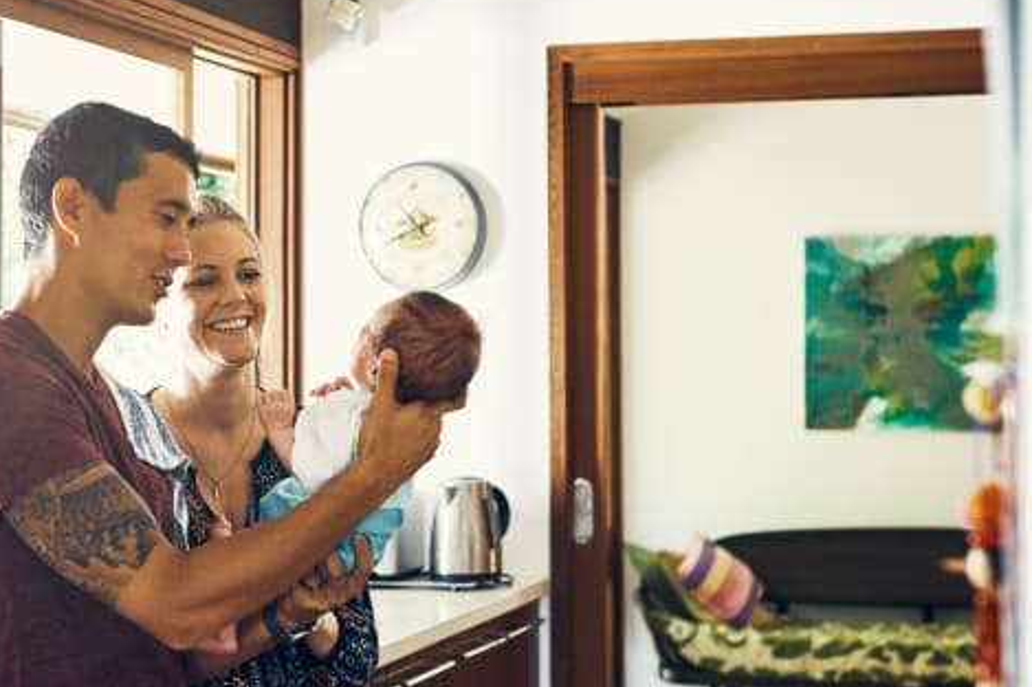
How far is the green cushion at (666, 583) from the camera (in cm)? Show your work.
Edge pixels: (625, 546), (705, 617)
Real span: about 39.8 cm
Span in pixels = sqrt((705 - 625)^2 + (617 - 546)^2) = 107 px
Focal length: about 1880 px
Depth = focal length * real span / span in pixels = 1880 * 39.8 / 107 = 699.3 cm
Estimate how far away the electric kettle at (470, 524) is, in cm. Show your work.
Edge pixels: (470, 476), (470, 584)
Real span: about 23.9 cm
Span in pixels = 584 - 476 = 108 px
Depth = focal length * real span / span in pixels = 1880 * 23.9 / 108 = 416.0 cm
